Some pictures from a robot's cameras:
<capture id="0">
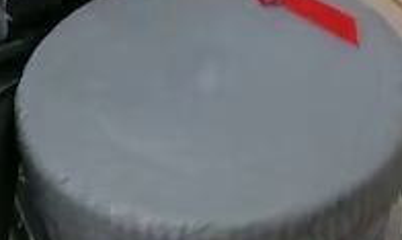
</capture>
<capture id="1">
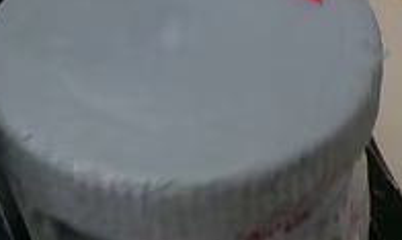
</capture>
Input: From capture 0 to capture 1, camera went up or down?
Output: down
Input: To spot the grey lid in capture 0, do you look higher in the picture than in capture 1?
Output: no
